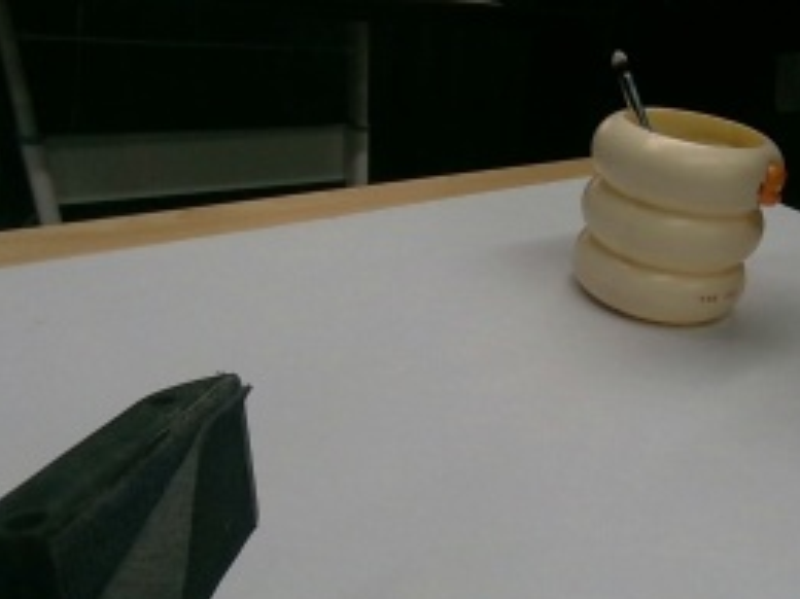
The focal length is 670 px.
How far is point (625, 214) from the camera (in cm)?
35.0
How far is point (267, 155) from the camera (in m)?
1.682
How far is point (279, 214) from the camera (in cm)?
46.7
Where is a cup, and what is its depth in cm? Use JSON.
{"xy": [684, 186], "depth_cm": 33.0}
